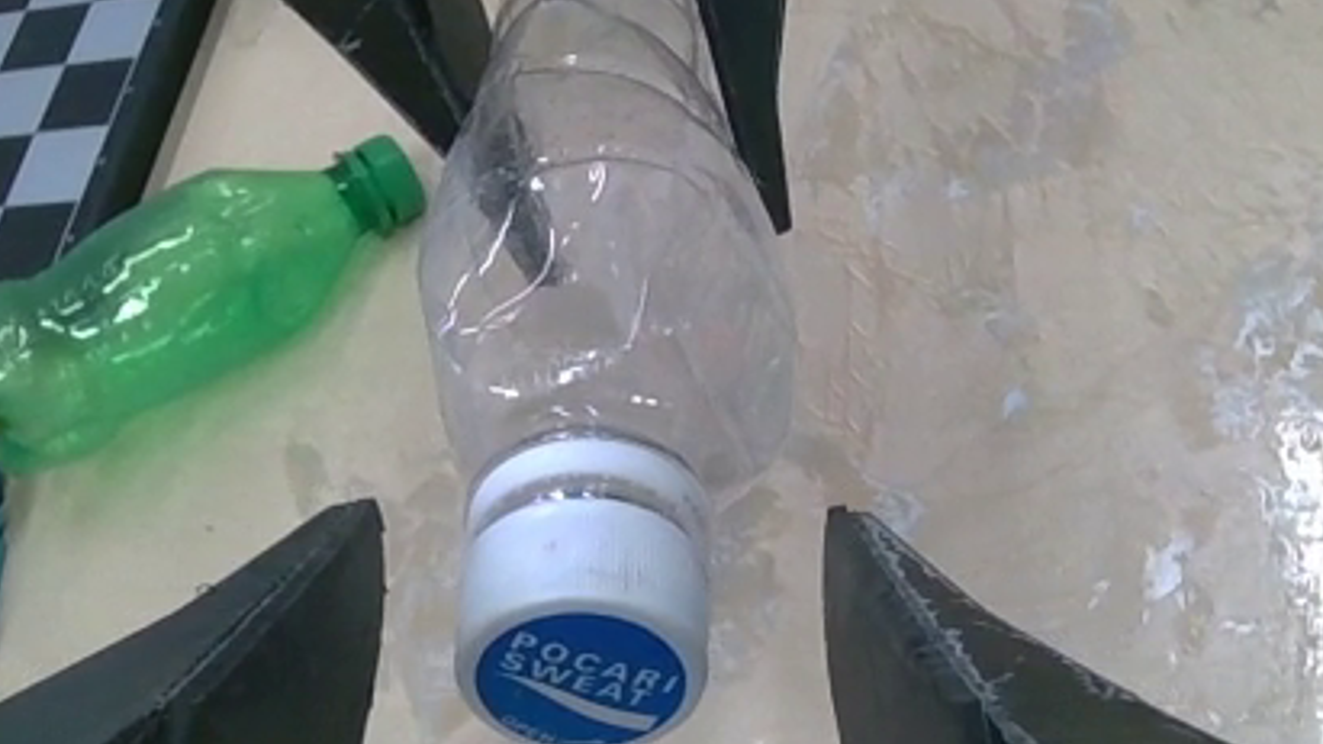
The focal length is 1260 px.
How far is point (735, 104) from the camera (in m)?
0.229
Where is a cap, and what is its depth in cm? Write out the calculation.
Position in the image: (587, 574)
Opposite edges: (461, 594), (706, 594)
Size in the image = 706 - 461 = 245 px
Physical size ≈ 2.8 cm
Distance = focal length * physical size / size in the image = 1260 * 2.8 / 245 = 14.4 cm
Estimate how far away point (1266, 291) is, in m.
0.347
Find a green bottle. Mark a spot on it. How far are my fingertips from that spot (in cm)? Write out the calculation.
Where the fingertips would meet: at (598, 549), depth ≈ 14.8 cm
Green bottle: at (201, 281), depth ≈ 40.0 cm
Ahead = object depth - fingertip depth = 40.0 - 14.8 = 25.2 cm
Right of the fingertips ≈ -14.1 cm
Down from the fingertips ≈ -4.4 cm
Straight-line distance = sqrt(ahead^2 + right^2 + down^2) = sqrt(25.2^2 + (-14.1)^2 + (-4.4)^2) = 29.2 cm
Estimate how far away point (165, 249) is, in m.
0.398
